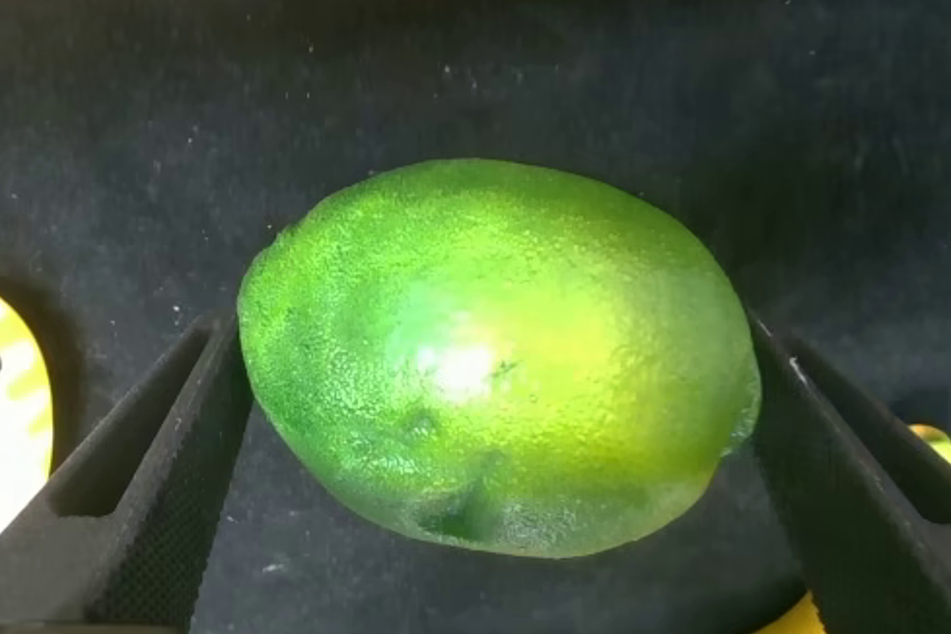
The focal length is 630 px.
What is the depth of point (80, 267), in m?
0.130
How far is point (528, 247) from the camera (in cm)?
8.2
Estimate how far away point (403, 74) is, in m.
0.116
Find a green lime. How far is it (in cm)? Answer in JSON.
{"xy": [498, 339], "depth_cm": 7.9}
